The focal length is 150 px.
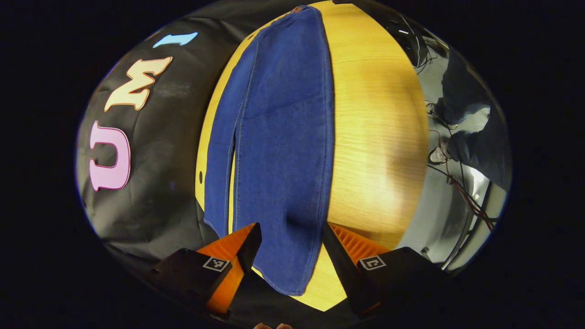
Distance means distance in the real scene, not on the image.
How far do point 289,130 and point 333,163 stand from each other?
0.07 metres

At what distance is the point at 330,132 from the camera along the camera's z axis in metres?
0.14

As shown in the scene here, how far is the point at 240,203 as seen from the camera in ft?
0.83

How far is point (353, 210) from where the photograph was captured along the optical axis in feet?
0.39

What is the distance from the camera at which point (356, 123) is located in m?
0.12

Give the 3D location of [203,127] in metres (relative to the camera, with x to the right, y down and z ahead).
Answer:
(-0.440, -0.222, 0.607)

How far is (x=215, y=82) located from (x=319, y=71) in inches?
28.98

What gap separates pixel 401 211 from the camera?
0.09 m

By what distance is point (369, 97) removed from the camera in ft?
0.35

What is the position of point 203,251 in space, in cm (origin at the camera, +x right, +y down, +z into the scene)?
(-6.5, 7.1, 7.6)

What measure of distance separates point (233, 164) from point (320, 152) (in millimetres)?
205

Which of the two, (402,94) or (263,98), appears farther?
(263,98)

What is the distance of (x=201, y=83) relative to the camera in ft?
1.71

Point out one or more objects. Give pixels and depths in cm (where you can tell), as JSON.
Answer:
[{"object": "wooden table", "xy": [374, 136], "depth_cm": 10.7}, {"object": "person", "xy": [466, 91]}]

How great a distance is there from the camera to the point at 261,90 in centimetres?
22.5

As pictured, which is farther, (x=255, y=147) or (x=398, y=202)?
(x=255, y=147)

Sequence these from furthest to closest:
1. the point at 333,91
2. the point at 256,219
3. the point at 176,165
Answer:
the point at 176,165
the point at 256,219
the point at 333,91

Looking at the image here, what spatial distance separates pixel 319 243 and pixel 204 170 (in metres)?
0.53
